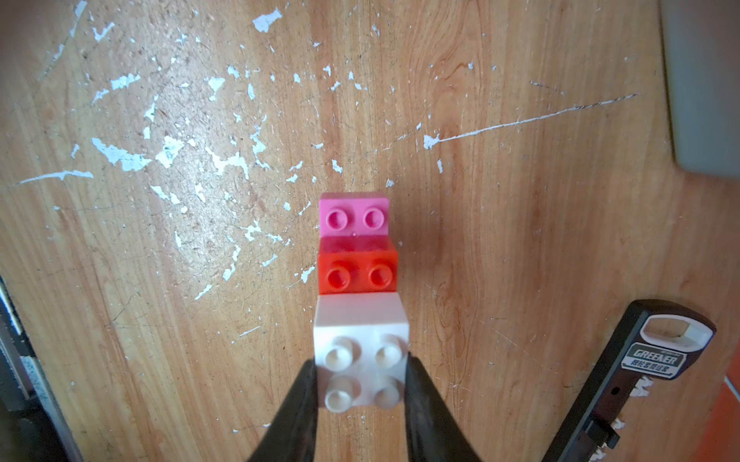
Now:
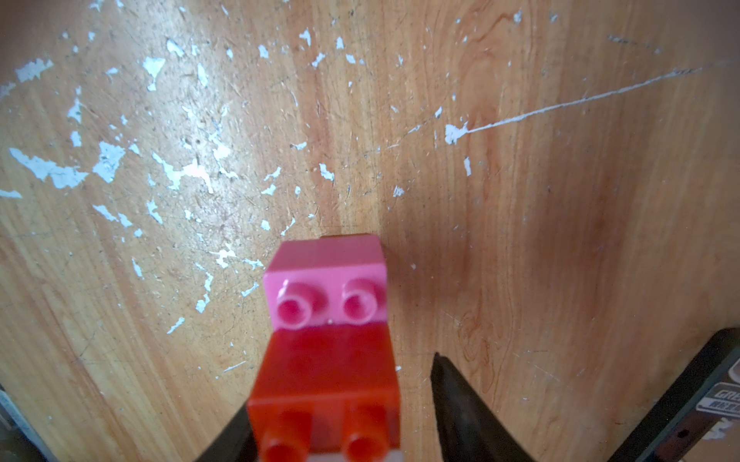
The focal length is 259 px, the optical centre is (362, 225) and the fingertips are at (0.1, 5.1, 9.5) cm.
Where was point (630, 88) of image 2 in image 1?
[547, 116]
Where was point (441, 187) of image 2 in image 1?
[421, 181]
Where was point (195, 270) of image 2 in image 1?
[226, 243]
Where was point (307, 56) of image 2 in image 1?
[327, 82]
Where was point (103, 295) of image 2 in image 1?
[145, 263]
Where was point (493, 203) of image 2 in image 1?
[459, 194]
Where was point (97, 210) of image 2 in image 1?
[153, 190]
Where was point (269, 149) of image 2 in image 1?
[295, 147]
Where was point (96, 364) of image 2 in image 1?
[126, 328]
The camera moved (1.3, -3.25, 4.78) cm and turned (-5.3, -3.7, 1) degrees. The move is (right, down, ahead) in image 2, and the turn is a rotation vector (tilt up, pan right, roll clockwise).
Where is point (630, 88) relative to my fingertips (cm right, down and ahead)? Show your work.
In image 1: (547, 116)
Lens distortion: small
Without the rotation = (547, 116) rotated by (5.3, 3.7, -1) degrees = (581, 76)
Disparity in x = 581 - 630 = -49 px
Pixels from centre = 581 - 362 = 219 px
Depth = (focal length * move right - pixels from centre * move ahead) / disparity = (259 * 1.3 - 219 * 4.78) / (-49) = (336.7 - 1046.82) / (-49) = -710.12 / (-49) = 14.5 cm
Right of the camera ≈ 15.1 cm
Down from the camera ≈ -7.2 cm
From the fingertips = (right, down, depth) - fingertips = (15.1, -7.2, 14.5) - (0.1, 5.1, 9.5) = (15.0, -12.3, 5.0) cm
Would closing now pinch that exact spot? no
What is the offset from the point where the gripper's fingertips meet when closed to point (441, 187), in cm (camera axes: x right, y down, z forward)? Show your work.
In image 1: (421, 181)
Lens distortion: small
Without the rotation = (421, 181) rotated by (5.3, 3.7, -1) degrees = (439, 154)
Disparity in y = 154 - 187 = -33 px
Pixels from centre = 154 - 225 = -71 px
Depth = (focal length * move down - pixels from centre * move ahead) / disparity = (259 * (-3.25) - (-71) * 4.78) / (-33) = (-841.75 - (-339.38)) / (-33) = -502.37 / (-33) = 15.2 cm
Right of the camera = (x - centre x) * depth / focal length = (441 - 362) * 15.2 / 259 = 4.6 cm
Down from the camera = (y - centre y) * depth / focal length = (187 - 225) * 15.2 / 259 = -2.2 cm
From the fingertips = (right, down, depth) - fingertips = (4.6, -2.2, 15.2) - (0.1, 5.1, 9.5) = (4.5, -7.3, 5.7) cm
Would closing now pinch that exact spot? no
